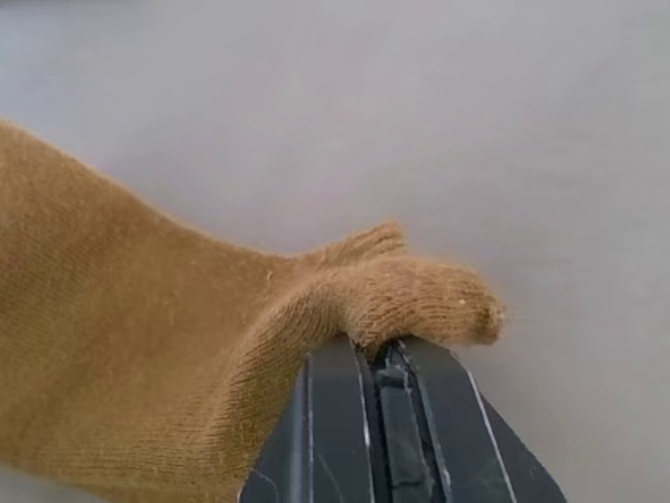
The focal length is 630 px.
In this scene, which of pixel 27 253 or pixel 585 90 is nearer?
pixel 27 253

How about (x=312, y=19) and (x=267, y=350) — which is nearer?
(x=267, y=350)

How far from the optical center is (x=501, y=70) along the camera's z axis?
0.24 metres

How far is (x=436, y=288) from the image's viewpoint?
9.4cm

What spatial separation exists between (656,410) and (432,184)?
9.5 centimetres

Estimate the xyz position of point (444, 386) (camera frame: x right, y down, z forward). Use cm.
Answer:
(1.3, 1.6, 7.3)

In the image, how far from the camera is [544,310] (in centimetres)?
18.1

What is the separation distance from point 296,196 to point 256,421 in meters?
0.12

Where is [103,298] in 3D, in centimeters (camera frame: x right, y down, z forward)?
(-5.5, 1.1, 14.6)

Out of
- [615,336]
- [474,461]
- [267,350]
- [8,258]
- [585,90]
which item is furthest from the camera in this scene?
[585,90]

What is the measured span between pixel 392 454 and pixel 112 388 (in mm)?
95

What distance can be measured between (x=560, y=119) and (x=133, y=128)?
15.8 cm

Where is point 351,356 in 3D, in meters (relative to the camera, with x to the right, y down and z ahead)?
(0.002, 0.014, 0.081)

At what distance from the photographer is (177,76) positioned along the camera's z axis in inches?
10.19

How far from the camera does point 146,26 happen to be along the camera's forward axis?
28.2cm

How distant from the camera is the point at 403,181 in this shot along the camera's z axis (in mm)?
213

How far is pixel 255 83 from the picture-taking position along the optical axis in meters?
0.25

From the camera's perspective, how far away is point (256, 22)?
0.886 ft

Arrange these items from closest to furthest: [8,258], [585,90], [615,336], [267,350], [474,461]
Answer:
[474,461]
[267,350]
[8,258]
[615,336]
[585,90]

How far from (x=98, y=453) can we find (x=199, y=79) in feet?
0.55

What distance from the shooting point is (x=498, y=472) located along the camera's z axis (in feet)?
0.20

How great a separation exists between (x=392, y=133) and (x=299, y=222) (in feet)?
0.16
